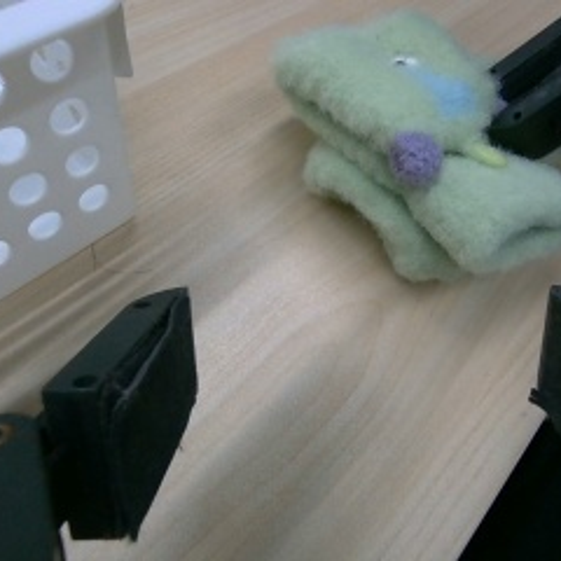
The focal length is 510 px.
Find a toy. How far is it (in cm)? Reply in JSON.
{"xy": [431, 141], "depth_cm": 14.5}
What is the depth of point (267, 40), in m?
0.230
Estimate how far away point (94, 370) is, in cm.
6.9
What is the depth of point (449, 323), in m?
0.171
